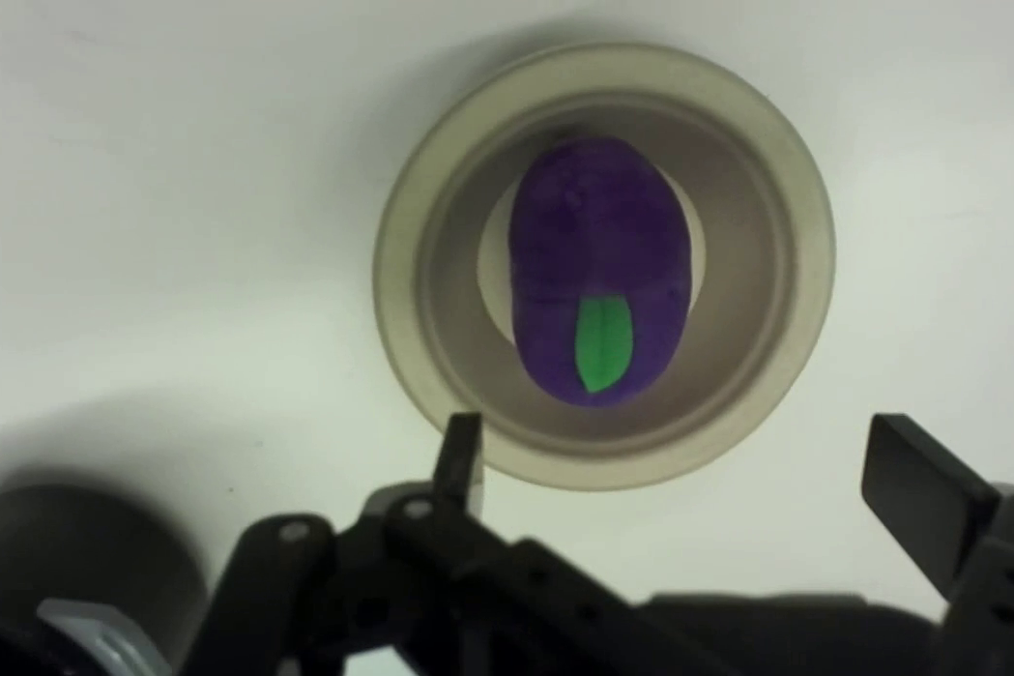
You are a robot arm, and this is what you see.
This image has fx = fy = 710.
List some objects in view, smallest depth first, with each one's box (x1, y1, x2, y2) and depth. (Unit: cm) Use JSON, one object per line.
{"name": "purple toy eggplant", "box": [509, 137, 691, 407], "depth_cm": 20.2}
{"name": "beige bowl", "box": [374, 44, 834, 489], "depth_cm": 23.8}

